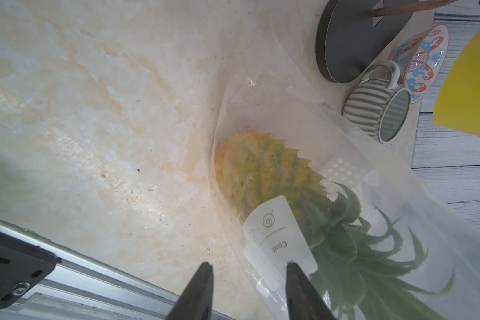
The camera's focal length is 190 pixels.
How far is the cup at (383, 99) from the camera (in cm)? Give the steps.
Actual span ≈ 10.0 cm
Opposite edges: (358, 84), (407, 114)
Span in pixels = sqrt((407 - 358)^2 + (114 - 84)^2) = 57 px
Depth = focal length * actual span / span in pixels = 190 * 10.0 / 57 = 33.3 cm
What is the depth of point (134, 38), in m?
0.182
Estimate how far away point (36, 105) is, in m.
0.169
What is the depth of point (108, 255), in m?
0.260
